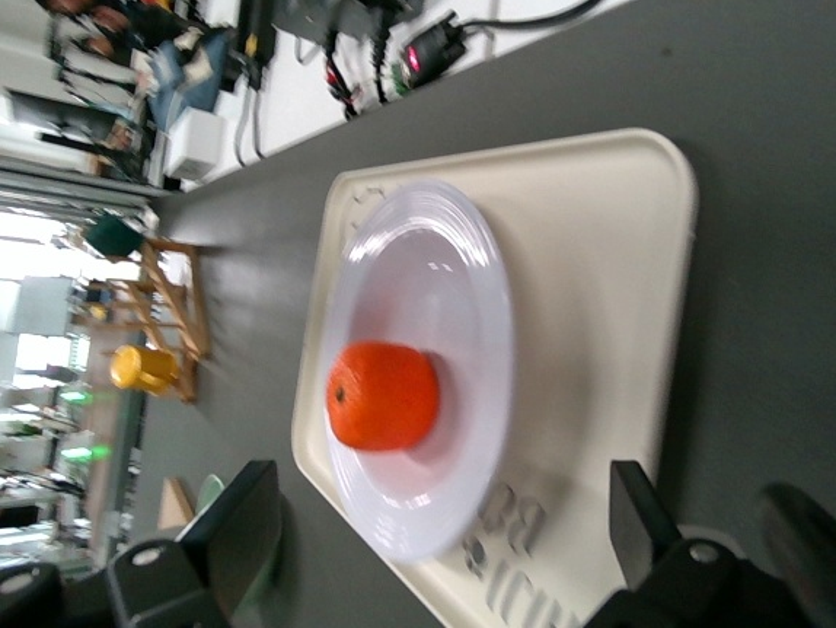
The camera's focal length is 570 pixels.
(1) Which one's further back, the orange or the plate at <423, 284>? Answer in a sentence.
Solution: The farther one is the plate.
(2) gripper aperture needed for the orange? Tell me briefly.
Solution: Best guess: 2.7 inches.
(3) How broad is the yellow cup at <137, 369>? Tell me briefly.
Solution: The yellow cup at <137, 369>: about 2.6 inches.
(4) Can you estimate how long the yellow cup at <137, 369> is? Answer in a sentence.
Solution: It's 4.3 inches long.
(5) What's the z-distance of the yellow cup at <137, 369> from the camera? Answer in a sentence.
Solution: The depth is 35.1 inches.
